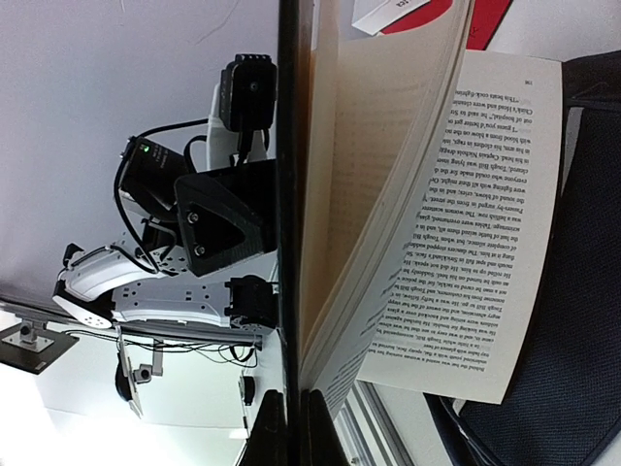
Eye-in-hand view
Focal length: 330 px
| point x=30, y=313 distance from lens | 61.6 centimeters. |
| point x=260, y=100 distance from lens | 21.9 centimeters. |
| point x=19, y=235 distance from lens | 54.7 centimeters. |
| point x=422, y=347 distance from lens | 19.7 centimeters. |
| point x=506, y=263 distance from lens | 17.4 centimeters. |
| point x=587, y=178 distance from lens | 14.4 centimeters. |
